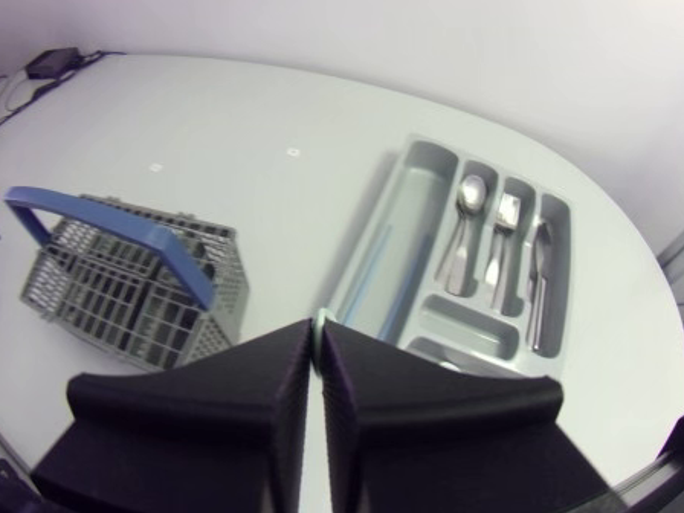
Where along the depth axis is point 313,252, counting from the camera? about 44.3 cm
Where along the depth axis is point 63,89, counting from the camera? about 65.4 cm
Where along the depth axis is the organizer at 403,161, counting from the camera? about 46.7 cm
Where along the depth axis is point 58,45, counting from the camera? about 75.6 cm
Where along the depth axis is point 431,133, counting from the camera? about 59.2 cm
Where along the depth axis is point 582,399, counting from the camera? about 35.3 cm
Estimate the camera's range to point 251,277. about 41.7 cm
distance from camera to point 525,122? about 62.2 cm
